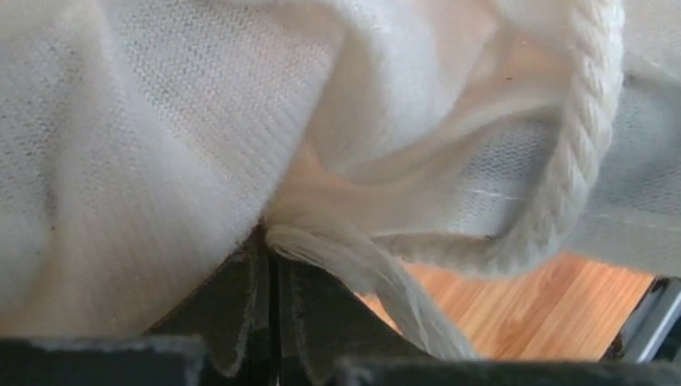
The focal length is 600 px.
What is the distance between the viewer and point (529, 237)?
92 millimetres

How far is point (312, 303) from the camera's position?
92mm

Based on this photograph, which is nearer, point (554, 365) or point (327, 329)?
point (554, 365)

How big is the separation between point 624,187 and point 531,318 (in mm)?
239

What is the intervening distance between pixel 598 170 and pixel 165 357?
0.072 meters

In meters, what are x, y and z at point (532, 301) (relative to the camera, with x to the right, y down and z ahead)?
(0.097, 0.055, 0.322)

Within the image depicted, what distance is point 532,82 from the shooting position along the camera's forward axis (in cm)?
8.8

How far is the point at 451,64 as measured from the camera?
89 mm

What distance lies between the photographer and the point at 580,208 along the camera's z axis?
9.0 centimetres

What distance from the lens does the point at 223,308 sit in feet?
0.286

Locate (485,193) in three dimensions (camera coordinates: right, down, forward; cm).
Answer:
(2.1, 0.0, 9.2)

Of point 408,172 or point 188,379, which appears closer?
point 188,379

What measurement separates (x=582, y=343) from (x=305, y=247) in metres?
0.300

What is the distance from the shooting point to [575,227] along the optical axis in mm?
95

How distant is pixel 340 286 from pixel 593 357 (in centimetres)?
31.0

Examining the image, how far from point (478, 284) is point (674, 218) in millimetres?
193

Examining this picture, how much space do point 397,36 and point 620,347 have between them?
35.8 centimetres

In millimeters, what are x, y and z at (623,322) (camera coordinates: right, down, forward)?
(167, 77, 380)

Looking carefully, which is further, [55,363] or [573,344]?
[573,344]

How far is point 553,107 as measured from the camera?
0.086 metres

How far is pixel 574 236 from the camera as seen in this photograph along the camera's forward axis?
0.098 m

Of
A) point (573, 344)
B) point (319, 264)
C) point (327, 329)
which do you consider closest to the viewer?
point (327, 329)

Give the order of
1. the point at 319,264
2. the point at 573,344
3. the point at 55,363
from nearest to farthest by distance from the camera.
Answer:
1. the point at 55,363
2. the point at 319,264
3. the point at 573,344
